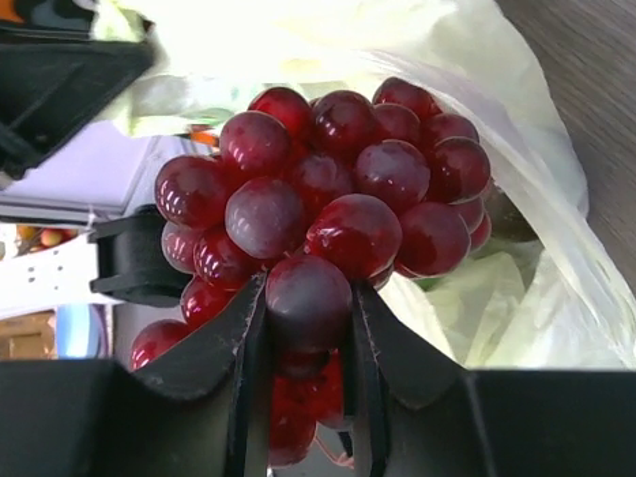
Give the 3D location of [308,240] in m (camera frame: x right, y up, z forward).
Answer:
(-0.002, 0.000, 0.129)

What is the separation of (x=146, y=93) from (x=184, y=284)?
9.38 inches

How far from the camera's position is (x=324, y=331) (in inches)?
4.44

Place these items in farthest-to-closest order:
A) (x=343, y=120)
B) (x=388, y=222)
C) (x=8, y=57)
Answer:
1. (x=8, y=57)
2. (x=343, y=120)
3. (x=388, y=222)

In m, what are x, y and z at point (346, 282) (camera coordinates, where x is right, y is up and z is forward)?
(0.006, -0.010, 0.118)

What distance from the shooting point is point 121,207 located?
89.0 centimetres

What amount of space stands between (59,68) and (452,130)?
0.674 feet

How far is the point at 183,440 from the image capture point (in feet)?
0.160

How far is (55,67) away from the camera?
0.262 meters

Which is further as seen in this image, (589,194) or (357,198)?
(589,194)

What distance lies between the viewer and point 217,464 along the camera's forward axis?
6.3cm

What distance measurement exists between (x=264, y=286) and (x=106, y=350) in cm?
83.2

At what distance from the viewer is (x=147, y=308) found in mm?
785

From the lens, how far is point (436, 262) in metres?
0.141

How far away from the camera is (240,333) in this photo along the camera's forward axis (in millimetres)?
95

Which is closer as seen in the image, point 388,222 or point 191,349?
point 191,349

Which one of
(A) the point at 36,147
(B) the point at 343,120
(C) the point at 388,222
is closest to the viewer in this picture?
(C) the point at 388,222

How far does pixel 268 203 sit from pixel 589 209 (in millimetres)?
242

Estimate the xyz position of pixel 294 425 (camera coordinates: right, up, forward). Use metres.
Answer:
(-0.006, -0.046, 0.131)

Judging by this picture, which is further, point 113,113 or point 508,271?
point 508,271

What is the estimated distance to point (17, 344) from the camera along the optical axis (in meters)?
3.392

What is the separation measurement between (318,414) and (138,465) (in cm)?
9.9

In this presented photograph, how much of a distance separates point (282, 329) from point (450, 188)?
0.224ft
